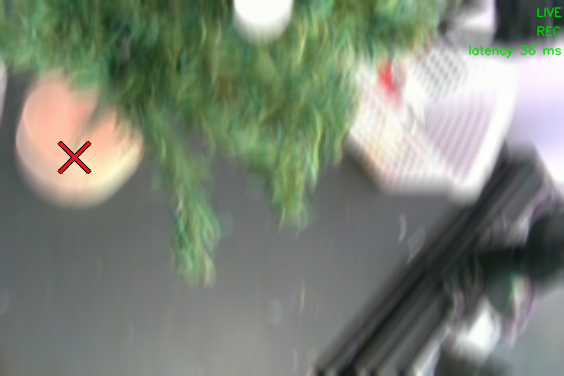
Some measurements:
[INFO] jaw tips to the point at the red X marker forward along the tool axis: 24.7 centimetres
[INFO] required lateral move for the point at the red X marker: Left
